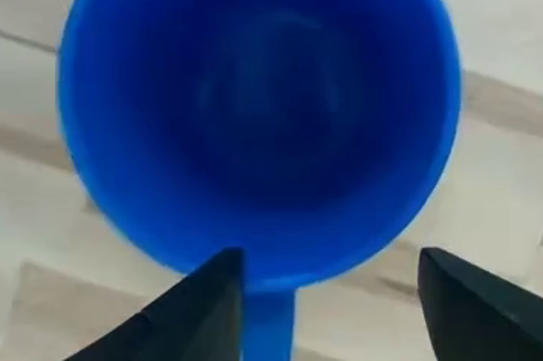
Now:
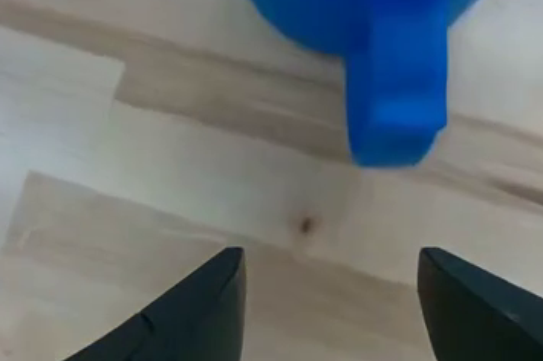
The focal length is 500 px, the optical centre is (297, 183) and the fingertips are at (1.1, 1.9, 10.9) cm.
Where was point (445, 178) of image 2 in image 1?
[350, 280]
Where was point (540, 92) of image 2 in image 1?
[430, 213]
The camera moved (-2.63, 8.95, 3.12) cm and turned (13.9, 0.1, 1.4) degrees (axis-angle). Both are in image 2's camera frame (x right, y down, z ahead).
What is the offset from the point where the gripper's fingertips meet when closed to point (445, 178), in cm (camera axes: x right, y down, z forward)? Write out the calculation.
Match in image 1: (350, 280)
Lens distortion: small
Corrected for the turn = (350, 280) rotated by (-13.9, -0.1, -1.4) degrees = (358, 413)
Shift in y = 413 − 178 = 235 px
Pixels from centre = 413 − 183 = 230 px
Depth = (focal length × move down − pixels from centre × move ahead) / shift = (500 × 8.95 − 230 × 3.12) / 235 = (4475 − 717.6) / 235 = 3757.4 / 235 = 16.0 cm
Right of the camera = (x − centre x) × depth / focal length = (445 − 297) × 16.0 / 500 = 4.7 cm
Down from the camera = (y − centre y) × depth / focal length = (178 − 183) × 16.0 / 500 = -0.2 cm
Offset = (right, down, depth) − fingertips = (4.7, -0.2, 16.0) − (1.1, 1.9, 10.9) = (3.6, -2.1, 5.1) cm
Between the fingers? no
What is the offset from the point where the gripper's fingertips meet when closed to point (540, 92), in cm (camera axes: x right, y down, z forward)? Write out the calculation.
Match in image 1: (430, 213)
Lens distortion: small
Corrected for the turn = (430, 213) rotated by (-13.9, -0.1, -1.4) degrees = (437, 336)
Shift in y = 336 − 92 = 244 px
Pixels from centre = 336 − 183 = 153 px
Depth = (focal length × move down − pixels from centre × move ahead) / shift = (500 × 8.95 − 153 × 3.12) / 244 = (4475 − 477.36) / 244 = 3997.64 / 244 = 16.4 cm
Right of the camera = (x − centre x) × depth / focal length = (540 − 297) × 16.4 / 500 = 8.0 cm
Down from the camera = (y − centre y) × depth / focal length = (92 − 183) × 16.4 / 500 = -3.0 cm
Offset = (right, down, depth) − fingertips = (8.0, -3.0, 16.4) − (1.1, 1.9, 10.9) = (6.9, -4.9, 5.5) cm
Between the fingers? no
